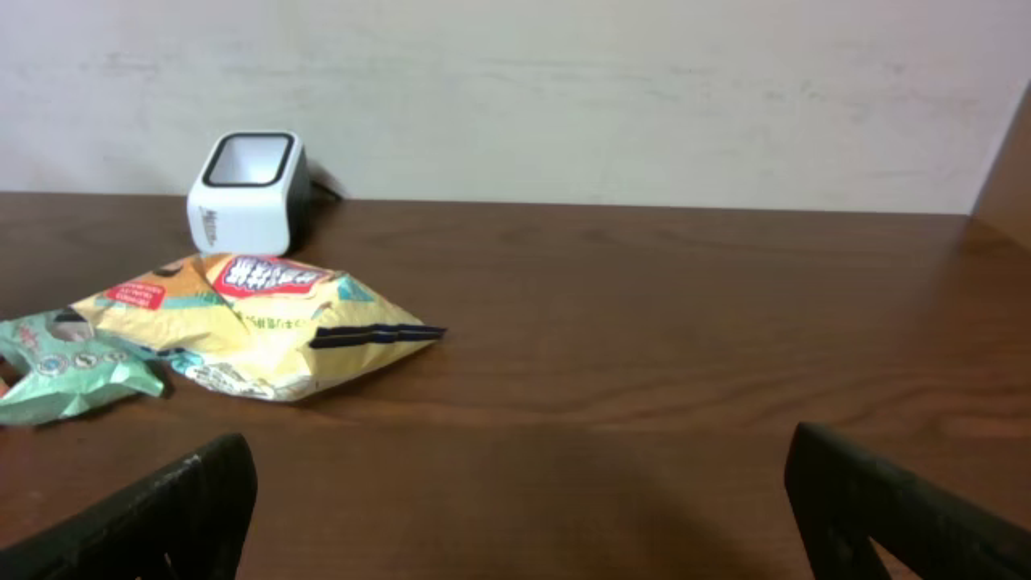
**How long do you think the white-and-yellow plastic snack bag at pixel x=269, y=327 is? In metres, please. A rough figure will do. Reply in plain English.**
Judging from the image, the white-and-yellow plastic snack bag at pixel x=269, y=327 is about 0.23 metres long.

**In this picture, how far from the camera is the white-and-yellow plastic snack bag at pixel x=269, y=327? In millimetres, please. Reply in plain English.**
From where the picture was taken, the white-and-yellow plastic snack bag at pixel x=269, y=327 is about 326 millimetres away.

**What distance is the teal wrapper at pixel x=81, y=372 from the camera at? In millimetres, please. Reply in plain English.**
The distance between the lens and the teal wrapper at pixel x=81, y=372 is 311 millimetres.

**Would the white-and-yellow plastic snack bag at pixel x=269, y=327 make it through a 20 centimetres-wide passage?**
Yes

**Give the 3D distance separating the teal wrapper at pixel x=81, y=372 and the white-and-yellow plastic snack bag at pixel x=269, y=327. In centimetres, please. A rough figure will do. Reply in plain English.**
The teal wrapper at pixel x=81, y=372 and the white-and-yellow plastic snack bag at pixel x=269, y=327 sit about 11 centimetres from each other.

